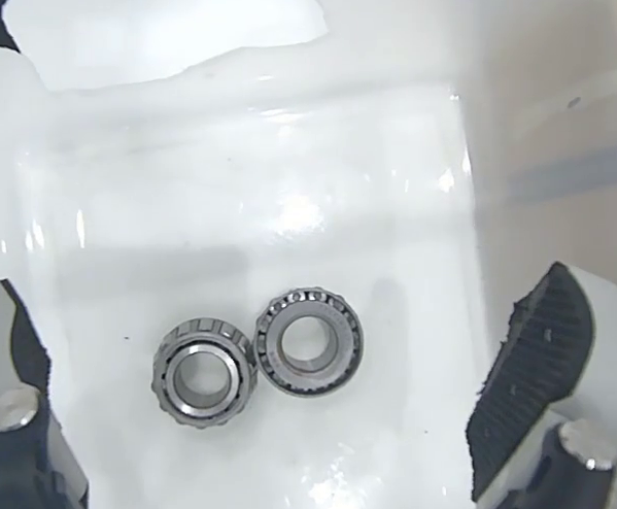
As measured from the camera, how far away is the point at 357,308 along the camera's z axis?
18.7 centimetres

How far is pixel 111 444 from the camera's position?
0.584 ft

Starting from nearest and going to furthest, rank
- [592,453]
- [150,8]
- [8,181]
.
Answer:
[592,453]
[150,8]
[8,181]

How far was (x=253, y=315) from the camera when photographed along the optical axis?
0.600 ft

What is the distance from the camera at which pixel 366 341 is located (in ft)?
0.614

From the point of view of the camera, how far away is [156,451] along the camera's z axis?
180 mm

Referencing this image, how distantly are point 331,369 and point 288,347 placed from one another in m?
0.017

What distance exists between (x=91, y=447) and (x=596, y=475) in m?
0.166

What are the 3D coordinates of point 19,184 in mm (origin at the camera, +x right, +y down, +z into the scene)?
(-106, -25, 173)

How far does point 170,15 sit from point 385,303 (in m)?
0.122

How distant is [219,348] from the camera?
0.547 ft

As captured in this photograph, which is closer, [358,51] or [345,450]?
[358,51]

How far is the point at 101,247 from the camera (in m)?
0.177

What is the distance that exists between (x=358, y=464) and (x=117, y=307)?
0.109 m

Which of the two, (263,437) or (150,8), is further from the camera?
(263,437)

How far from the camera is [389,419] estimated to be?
0.620ft

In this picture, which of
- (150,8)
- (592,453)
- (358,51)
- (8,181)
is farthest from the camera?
(8,181)

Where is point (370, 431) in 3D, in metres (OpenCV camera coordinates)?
(0.023, 0.067, 0.188)

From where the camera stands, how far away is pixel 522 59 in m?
0.152

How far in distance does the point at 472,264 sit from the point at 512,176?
1.41 inches

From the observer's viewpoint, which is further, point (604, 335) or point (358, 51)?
point (358, 51)

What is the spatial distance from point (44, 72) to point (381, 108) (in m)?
0.113

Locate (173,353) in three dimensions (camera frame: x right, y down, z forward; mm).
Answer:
(-46, 34, 165)
